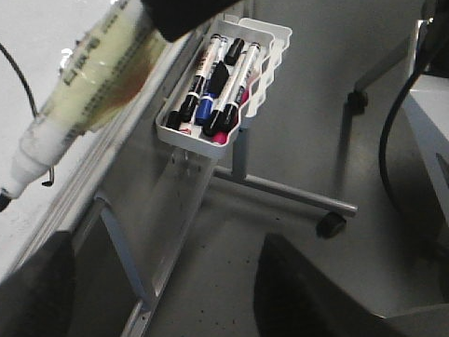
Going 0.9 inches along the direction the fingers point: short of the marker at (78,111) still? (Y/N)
Y
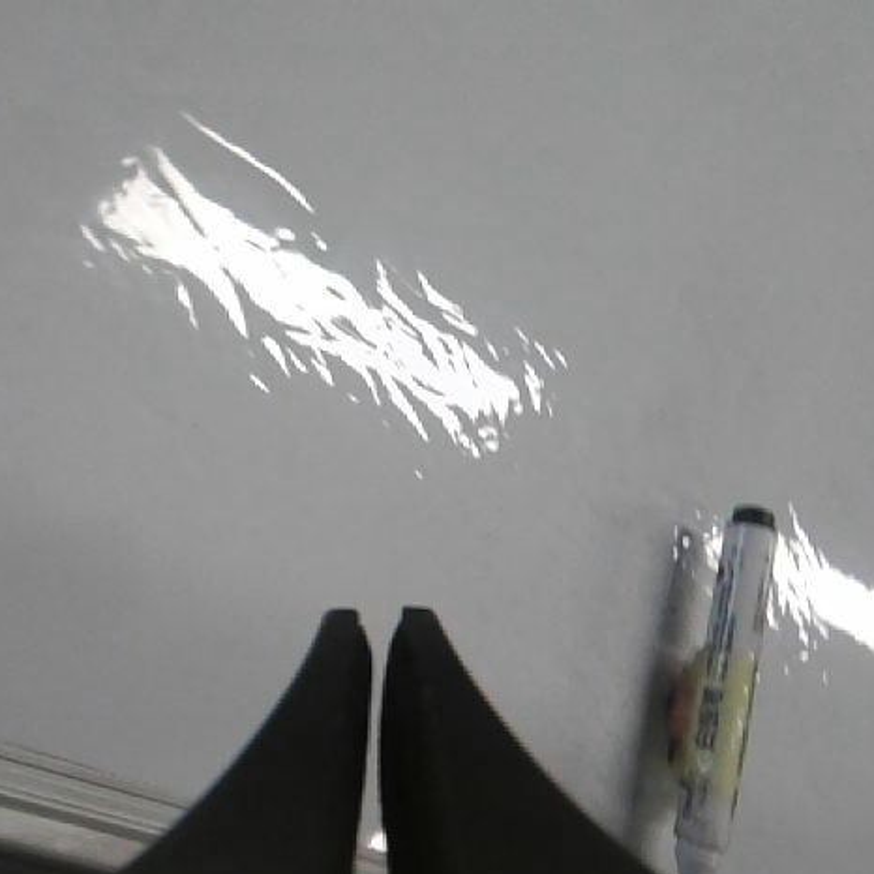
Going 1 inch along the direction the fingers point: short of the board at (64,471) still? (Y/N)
Y
